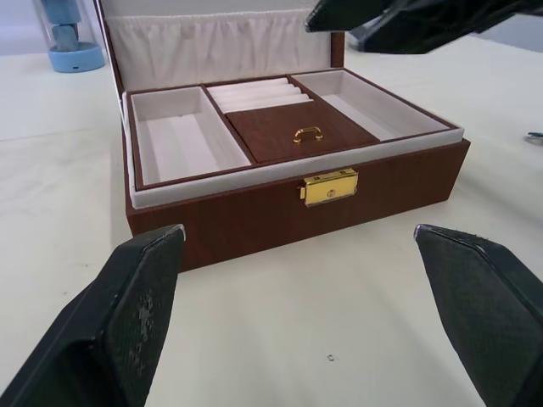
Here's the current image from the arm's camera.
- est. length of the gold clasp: 3.7cm
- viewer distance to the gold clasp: 19.7cm
